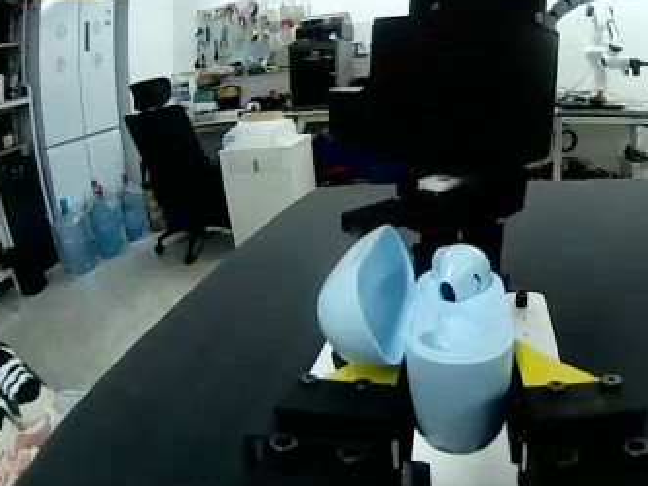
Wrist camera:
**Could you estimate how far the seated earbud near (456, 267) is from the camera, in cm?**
Approx. 10 centimetres.

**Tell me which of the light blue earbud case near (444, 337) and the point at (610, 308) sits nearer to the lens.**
The light blue earbud case near (444, 337).

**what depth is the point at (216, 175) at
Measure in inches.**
Approx. 95 inches.

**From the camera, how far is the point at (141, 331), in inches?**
Approx. 72 inches.

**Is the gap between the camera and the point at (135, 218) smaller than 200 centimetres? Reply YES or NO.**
NO.

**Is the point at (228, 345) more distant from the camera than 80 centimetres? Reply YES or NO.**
NO.

